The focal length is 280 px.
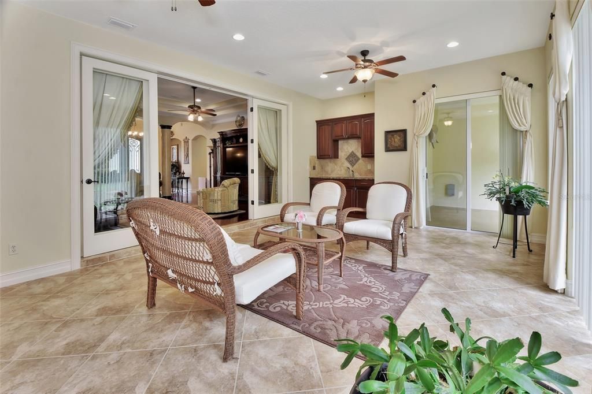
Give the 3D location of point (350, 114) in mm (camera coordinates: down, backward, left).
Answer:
(-2142, -7184, -1421)

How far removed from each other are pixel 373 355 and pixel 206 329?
169cm

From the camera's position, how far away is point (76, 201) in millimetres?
3324

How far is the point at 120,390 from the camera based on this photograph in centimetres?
147

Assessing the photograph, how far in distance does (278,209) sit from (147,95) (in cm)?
346

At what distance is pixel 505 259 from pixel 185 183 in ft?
39.0

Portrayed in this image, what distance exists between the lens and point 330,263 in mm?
3428

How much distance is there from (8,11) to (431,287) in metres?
5.15

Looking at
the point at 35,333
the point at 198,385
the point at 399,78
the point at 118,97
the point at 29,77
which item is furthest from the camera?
the point at 399,78

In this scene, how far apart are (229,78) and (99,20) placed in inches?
83.9

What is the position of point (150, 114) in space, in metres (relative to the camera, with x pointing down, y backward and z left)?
(-1.22, -4.06, 2.14)

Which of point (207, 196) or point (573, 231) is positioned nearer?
point (573, 231)

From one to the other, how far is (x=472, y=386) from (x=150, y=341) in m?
1.98

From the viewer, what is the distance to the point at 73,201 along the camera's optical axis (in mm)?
3301

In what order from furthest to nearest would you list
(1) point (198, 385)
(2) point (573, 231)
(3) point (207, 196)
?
(3) point (207, 196), (2) point (573, 231), (1) point (198, 385)

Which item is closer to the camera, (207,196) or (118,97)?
(118,97)

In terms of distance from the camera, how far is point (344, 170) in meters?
7.41

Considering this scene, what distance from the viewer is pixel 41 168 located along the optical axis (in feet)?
10.1

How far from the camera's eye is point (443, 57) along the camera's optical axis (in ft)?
15.3

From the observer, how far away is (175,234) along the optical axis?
1.74 m

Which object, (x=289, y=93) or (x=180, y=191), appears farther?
(x=180, y=191)

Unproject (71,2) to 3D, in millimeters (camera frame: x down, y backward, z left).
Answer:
(-2106, -2990, 2431)

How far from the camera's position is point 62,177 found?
323 cm
